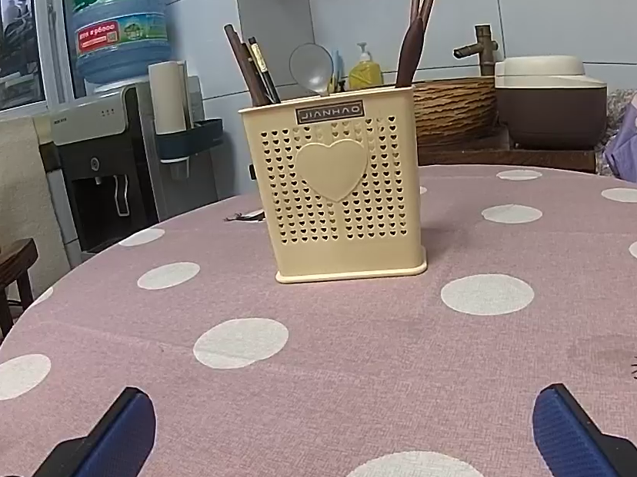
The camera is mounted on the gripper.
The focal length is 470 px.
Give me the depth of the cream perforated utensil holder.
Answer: 37.2 centimetres
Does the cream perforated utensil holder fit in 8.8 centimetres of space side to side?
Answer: no
